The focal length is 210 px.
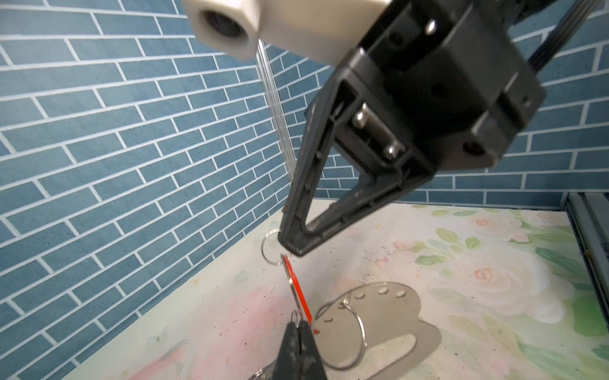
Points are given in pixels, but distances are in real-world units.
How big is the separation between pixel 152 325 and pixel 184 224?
0.773ft

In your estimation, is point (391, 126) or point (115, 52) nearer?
point (391, 126)

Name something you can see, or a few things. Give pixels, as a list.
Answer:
- keyring [360,323]

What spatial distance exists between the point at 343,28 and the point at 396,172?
0.07 meters

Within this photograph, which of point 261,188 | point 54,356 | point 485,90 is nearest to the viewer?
point 485,90

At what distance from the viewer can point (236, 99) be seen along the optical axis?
0.69 metres

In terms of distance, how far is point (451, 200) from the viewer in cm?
57.8

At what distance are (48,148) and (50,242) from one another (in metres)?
0.17

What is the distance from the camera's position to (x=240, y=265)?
56.9 cm

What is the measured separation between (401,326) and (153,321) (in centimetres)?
51.0

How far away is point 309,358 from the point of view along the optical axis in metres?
0.07

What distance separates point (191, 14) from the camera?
0.299ft

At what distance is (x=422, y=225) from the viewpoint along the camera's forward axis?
0.49m

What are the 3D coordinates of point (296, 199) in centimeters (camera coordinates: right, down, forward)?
(0.0, -0.4, 10.9)

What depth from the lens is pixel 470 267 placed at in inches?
14.27

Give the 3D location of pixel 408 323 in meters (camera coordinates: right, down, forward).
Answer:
(0.165, 0.159, 0.313)

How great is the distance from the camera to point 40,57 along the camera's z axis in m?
0.39

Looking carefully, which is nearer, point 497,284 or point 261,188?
point 497,284
